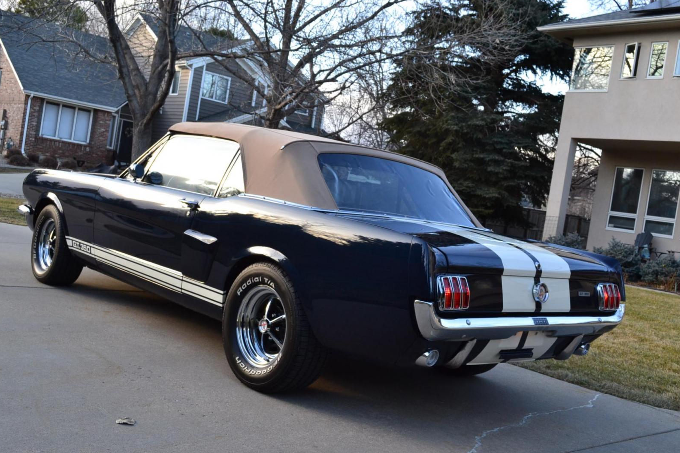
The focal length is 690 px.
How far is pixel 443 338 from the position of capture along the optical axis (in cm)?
336

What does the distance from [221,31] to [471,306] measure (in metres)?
13.9

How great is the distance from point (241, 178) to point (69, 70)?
15.3 meters

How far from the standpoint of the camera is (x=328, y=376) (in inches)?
183

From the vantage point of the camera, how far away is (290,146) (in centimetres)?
447

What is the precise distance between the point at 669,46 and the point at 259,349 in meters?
16.4

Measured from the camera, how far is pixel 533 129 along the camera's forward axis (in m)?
23.0

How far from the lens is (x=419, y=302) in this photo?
333cm

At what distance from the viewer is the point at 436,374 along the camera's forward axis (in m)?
5.18

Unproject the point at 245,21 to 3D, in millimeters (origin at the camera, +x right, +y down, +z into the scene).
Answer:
(-2084, -4518, 15073)

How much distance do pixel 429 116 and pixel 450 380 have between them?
17061 mm

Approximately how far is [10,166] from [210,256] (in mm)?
25230

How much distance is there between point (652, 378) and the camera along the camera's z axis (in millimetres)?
5852

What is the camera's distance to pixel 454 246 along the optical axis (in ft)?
11.6

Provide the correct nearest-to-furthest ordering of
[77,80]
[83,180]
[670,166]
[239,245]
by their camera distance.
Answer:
[239,245] < [83,180] < [670,166] < [77,80]

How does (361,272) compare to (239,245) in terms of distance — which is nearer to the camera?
(361,272)

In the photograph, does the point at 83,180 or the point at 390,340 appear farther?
the point at 83,180

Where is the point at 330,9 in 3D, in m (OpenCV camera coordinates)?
(-0.22, -4.92, 15.54)

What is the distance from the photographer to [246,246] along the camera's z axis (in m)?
4.18

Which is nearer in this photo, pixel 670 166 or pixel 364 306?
pixel 364 306

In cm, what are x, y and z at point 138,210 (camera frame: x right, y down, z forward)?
(-149, -12, 507)

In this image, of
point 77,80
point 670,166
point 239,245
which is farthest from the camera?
point 77,80

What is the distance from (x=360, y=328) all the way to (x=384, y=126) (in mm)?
21849
